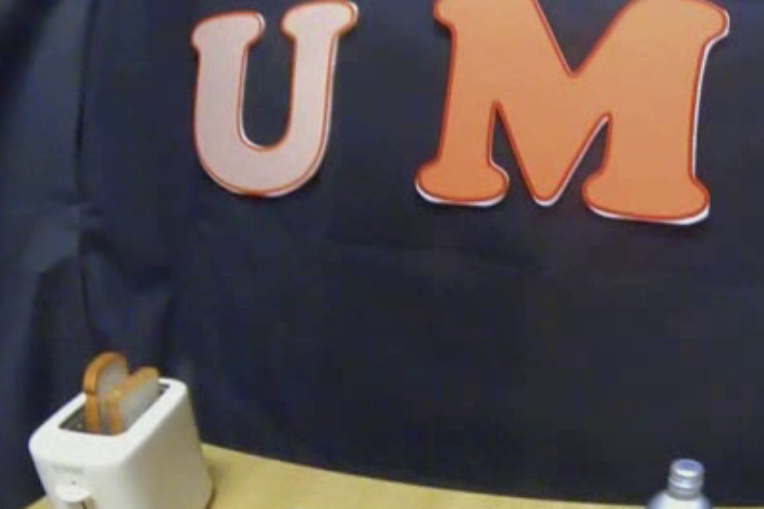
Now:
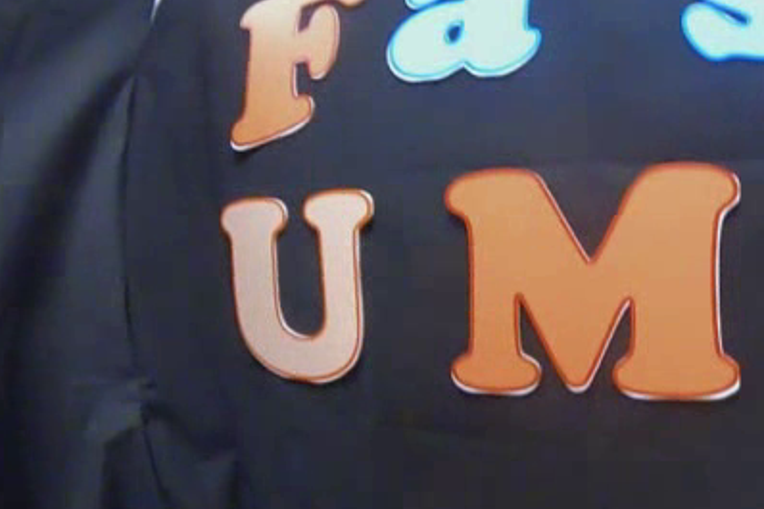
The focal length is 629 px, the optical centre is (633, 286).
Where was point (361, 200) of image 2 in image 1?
[346, 9]
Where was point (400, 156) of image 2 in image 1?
out of view
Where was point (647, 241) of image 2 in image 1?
[633, 61]
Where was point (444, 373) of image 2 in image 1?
[407, 181]
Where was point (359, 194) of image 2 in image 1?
[345, 4]
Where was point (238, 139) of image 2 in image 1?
out of view
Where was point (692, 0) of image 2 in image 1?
out of view
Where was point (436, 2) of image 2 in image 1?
out of view
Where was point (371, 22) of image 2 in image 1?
out of view
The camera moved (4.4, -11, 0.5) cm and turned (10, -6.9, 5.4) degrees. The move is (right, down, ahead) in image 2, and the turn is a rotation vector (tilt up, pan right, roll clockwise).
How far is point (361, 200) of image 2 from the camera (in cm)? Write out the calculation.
In image 1: (346, 9)
Lens distortion: too large to triangulate
Depth by eye ≈ 76.8 cm
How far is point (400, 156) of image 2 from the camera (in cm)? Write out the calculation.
In image 1: out of view, so can't triangulate
Depth by eye ≈ 75.9 cm
